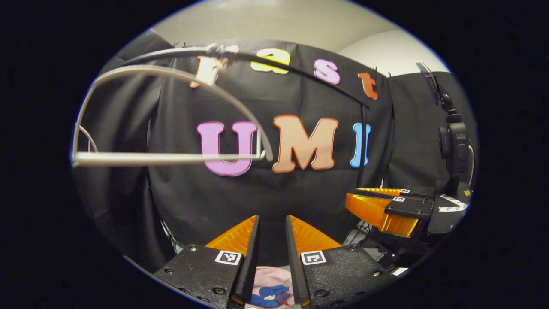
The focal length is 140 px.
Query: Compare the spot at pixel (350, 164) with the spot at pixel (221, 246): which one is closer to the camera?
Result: The nearer to the camera, of the spot at pixel (350, 164) and the spot at pixel (221, 246), is the spot at pixel (221, 246).
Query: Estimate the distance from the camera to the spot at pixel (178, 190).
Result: From where the picture was taken, the spot at pixel (178, 190) is about 54.7 cm away.
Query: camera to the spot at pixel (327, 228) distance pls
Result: The estimated depth of the spot at pixel (327, 228) from the camera is 67.0 cm.
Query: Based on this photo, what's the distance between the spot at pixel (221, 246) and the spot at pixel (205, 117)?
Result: The direct distance between the spot at pixel (221, 246) and the spot at pixel (205, 117) works out to 63.0 cm.
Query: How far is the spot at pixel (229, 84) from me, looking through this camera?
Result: The camera is separated from the spot at pixel (229, 84) by 54.8 cm.
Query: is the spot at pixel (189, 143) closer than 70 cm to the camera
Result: yep
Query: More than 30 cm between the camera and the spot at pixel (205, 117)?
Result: yep
